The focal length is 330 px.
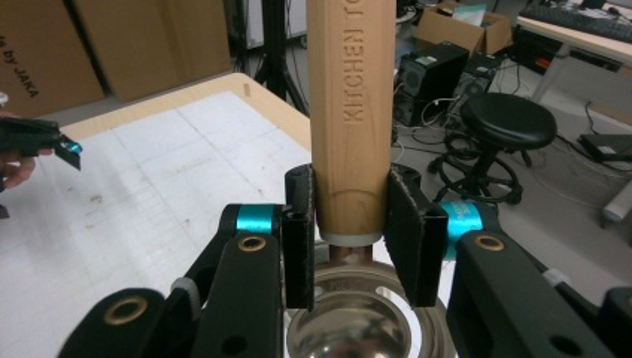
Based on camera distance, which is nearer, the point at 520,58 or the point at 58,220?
the point at 58,220

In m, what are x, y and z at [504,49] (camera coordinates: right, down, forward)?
(1.540, -1.048, 2.622)

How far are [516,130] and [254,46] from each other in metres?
1.63

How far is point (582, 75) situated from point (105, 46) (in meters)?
3.22

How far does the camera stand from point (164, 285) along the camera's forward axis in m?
0.40

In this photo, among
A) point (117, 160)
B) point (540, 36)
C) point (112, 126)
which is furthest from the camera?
point (540, 36)

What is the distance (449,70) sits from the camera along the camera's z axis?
1.69 meters

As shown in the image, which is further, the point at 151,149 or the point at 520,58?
the point at 520,58

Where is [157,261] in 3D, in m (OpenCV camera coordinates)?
(-0.209, 0.110, 0.427)

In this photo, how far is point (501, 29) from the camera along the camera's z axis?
2.40 meters

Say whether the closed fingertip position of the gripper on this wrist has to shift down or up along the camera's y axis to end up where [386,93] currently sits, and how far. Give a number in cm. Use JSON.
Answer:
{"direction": "up", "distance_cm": 3.0}

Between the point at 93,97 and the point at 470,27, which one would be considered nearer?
the point at 93,97

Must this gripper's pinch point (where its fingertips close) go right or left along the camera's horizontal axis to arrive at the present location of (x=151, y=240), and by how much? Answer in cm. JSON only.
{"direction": "left", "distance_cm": 23.7}

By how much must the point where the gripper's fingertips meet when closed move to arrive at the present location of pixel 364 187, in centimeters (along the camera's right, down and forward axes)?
(0.6, -0.4, -1.6)

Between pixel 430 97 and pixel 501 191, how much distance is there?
62.9cm

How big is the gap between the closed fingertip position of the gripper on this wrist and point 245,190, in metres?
0.43

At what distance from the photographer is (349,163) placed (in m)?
0.09

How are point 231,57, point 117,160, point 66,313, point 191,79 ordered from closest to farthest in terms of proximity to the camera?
point 66,313 < point 117,160 < point 191,79 < point 231,57

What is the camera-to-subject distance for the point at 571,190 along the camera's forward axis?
154.1 cm

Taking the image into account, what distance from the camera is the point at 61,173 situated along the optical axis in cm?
53.4

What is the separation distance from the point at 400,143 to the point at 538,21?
2.542 feet

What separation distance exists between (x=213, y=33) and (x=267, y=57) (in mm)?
627

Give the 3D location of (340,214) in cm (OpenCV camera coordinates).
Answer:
(0.8, 1.1, 9.8)

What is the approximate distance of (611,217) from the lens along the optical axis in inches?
53.66

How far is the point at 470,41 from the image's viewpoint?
2.32 metres

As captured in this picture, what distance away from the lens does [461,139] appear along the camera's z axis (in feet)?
5.54

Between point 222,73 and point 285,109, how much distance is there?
5.186 feet
